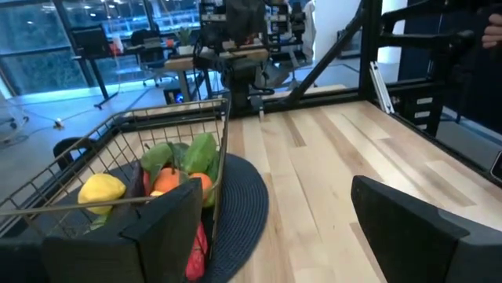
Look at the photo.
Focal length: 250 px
gripper lateral delta to the produce at pixel <198, 158> (centimetres; positive means right): -10
camera-to-produce at pixel <198, 158> distance (centimetres): 39
